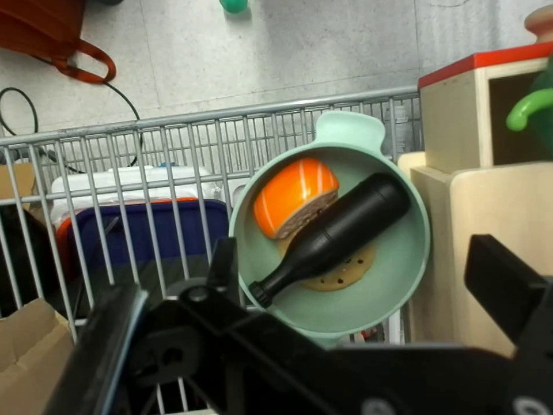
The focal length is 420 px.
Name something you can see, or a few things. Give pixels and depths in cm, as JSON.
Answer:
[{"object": "grey-green bowl", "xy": [400, 282], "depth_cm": 26.2}]

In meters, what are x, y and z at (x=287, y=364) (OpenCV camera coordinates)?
(0.002, 0.030, 0.082)

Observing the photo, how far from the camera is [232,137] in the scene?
93.3cm

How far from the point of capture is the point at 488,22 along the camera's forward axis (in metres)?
0.904

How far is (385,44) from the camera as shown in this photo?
92.7cm

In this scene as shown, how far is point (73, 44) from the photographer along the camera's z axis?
93.3 centimetres

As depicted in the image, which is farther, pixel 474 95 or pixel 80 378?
pixel 474 95

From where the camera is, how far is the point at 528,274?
4.98 inches

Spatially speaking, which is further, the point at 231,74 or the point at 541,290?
the point at 231,74

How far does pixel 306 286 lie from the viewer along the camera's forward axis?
28.7cm

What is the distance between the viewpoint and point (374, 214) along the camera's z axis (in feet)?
0.813

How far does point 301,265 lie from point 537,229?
12.1cm

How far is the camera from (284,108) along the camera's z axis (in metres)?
0.281

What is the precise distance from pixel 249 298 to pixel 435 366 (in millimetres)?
196

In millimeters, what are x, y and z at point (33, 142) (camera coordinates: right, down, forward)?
(-174, -47, 303)

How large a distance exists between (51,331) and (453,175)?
0.301 metres

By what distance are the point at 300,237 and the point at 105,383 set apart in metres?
0.177
